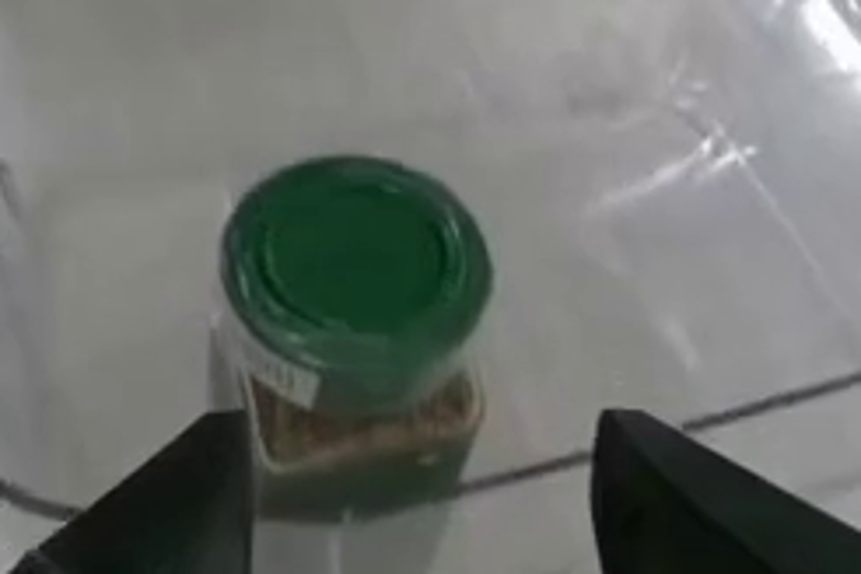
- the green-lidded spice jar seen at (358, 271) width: 4.3cm
